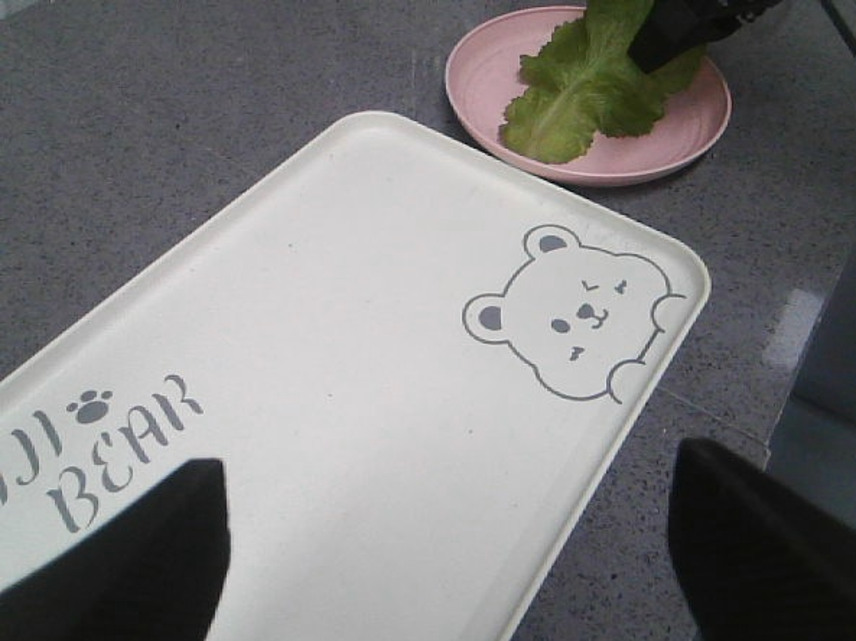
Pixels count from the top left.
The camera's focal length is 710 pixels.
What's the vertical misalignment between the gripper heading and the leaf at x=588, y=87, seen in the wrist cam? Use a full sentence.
In the tool frame, the up-or-down offset from the tool line to the leaf at x=588, y=87 is 3.7cm up.
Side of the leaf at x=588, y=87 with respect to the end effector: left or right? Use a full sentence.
The lateral correction needed for the leaf at x=588, y=87 is to the right.
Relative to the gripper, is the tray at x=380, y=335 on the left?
yes
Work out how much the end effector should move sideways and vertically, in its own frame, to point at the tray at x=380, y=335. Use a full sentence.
Aligning the claw with the tray at x=380, y=335 in the gripper's own frame takes 3.1cm left and 8.0cm down.
